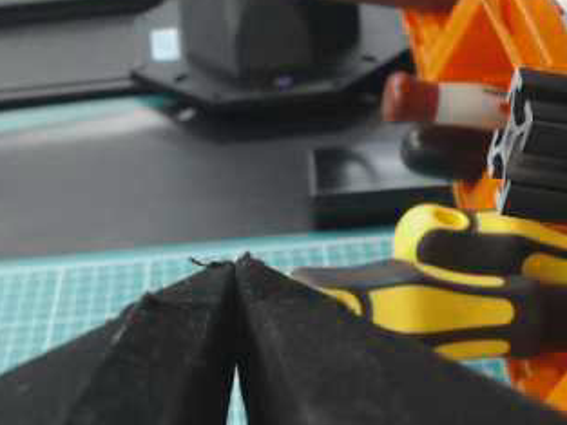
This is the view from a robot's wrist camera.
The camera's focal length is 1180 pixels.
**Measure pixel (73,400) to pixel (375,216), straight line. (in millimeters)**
approx. 555 millimeters

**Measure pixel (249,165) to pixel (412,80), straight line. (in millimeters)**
approx. 296 millimeters

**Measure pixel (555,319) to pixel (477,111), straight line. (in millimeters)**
approx. 111 millimeters

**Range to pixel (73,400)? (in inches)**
approx. 3 inches

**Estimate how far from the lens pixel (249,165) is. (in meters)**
approx. 0.70 meters

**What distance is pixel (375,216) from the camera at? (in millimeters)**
approx. 640 millimeters

